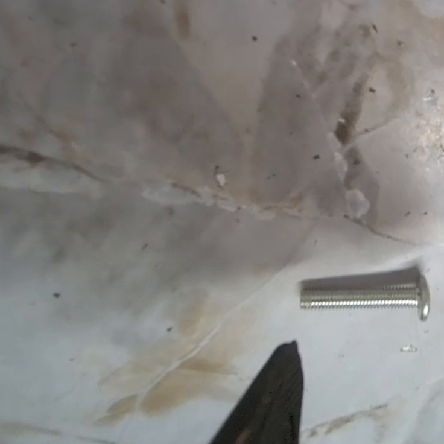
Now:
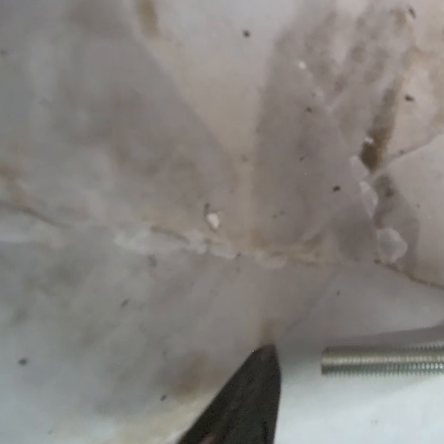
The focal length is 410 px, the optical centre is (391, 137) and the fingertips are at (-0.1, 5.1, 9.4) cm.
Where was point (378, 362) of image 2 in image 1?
[346, 304]
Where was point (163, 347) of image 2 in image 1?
[173, 285]
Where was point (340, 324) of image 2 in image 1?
[316, 267]
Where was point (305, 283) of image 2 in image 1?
[290, 232]
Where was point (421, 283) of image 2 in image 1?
[380, 235]
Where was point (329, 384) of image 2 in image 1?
[306, 321]
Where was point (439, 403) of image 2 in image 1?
[394, 340]
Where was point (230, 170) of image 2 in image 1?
[236, 140]
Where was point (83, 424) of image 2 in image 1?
[100, 353]
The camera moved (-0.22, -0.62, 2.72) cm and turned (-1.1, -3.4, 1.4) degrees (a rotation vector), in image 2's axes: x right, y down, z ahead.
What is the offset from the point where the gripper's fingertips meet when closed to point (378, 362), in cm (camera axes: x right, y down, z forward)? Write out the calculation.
Same point in image 1: (346, 304)
Lens distortion: small
Without the rotation = (346, 304) rotated by (1.1, 3.4, -1.4) degrees = (375, 295)
Parallax in y = 295 − 362 = -67 px
Pixels from centre = 295 − 137 = 158 px
Depth = (focal length × move down − pixels from centre × move ahead) ÷ parallax = (410 × (-0.62) − 158 × 2.72) ÷ (-67) = (-254.2 − 429.76) ÷ (-67) = -683.96 ÷ (-67) = 10.2 cm
Right of the camera ≈ -0.3 cm
Down from the camera ≈ 5.2 cm
Offset = (right, down, depth) − fingertips = (-0.3, 5.2, 10.2) − (-0.1, 5.1, 9.4) = (-0.2, 0.1, 0.8) cm
Would the fingertips close on that exact spot? maybe
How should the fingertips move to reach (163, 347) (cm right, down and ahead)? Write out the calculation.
Same point in image 1: (173, 285)
Lens distortion: small
Without the rotation = (173, 285) rotated by (1.1, 3.4, -1.4) degrees = (208, 277)
Parallax in y = 277 − 347 = -70 px
Pixels from centre = 277 − 137 = 140 px
Depth = (focal length × move down − pixels from centre × move ahead) ÷ parallax = (410 × (-0.62) − 140 × 2.72) ÷ (-70) = (-254.2 − 380.8) ÷ (-70) = -635 ÷ (-70) = 9.1 cm
Right of the camera ≈ -5.0 cm
Down from the camera ≈ 4.3 cm
Offset = (right, down, depth) − fingertips = (-5.0, 4.3, 9.1) − (-0.1, 5.1, 9.4) = (-4.9, -0.8, -0.3) cm
Would the fingertips close on that exact spot? maybe
